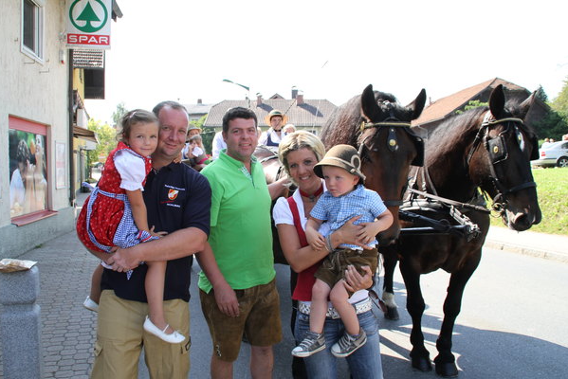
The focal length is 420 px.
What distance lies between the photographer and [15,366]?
97.4 inches

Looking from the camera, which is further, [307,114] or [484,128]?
[307,114]

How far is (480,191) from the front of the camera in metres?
3.90

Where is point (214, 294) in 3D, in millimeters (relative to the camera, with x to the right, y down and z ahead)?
(-411, 623, 2476)

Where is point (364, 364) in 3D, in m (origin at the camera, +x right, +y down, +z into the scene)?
(0.44, 0.96, 2.28)

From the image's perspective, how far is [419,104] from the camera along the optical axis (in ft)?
10.1

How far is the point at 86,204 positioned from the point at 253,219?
0.94 metres

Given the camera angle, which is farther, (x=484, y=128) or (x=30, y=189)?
(x=30, y=189)

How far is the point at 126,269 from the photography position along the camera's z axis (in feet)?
6.78

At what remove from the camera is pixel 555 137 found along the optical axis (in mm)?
37158

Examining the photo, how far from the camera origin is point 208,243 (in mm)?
2400

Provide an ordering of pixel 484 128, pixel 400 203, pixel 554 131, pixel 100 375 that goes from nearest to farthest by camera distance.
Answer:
1. pixel 100 375
2. pixel 400 203
3. pixel 484 128
4. pixel 554 131

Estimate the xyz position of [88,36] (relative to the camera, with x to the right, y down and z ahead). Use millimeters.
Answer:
(-4590, -3598, 9748)

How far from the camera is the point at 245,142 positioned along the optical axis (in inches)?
103

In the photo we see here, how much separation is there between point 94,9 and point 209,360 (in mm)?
9068

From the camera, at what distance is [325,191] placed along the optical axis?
241cm

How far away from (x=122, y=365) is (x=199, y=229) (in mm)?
791

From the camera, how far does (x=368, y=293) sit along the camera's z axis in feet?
8.10

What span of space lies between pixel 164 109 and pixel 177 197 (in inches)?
20.1

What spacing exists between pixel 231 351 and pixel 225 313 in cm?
26

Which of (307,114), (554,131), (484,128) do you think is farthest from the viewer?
(307,114)

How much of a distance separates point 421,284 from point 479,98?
38.1 metres

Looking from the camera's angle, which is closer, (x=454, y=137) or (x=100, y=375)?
(x=100, y=375)
